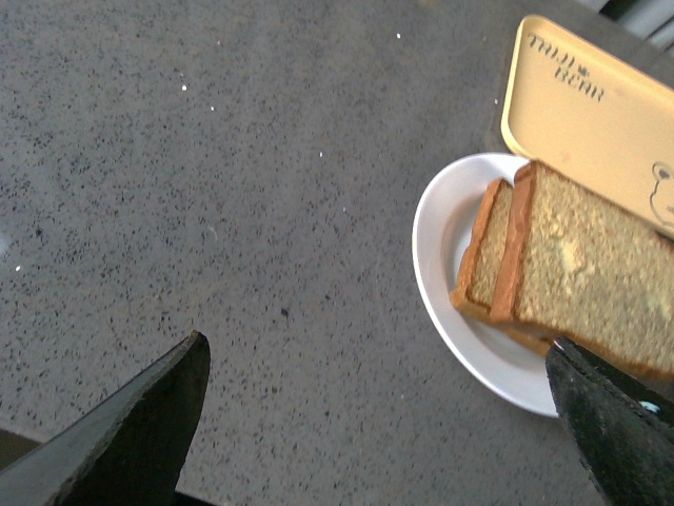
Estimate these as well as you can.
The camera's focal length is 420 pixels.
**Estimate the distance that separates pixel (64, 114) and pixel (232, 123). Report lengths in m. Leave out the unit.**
0.107

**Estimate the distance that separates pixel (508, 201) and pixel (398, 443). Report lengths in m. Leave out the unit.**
0.187

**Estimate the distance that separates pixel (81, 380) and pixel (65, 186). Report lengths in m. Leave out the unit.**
0.118

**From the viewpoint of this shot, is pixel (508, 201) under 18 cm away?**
no

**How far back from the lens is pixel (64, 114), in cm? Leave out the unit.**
27.0

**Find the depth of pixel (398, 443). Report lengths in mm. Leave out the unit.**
248

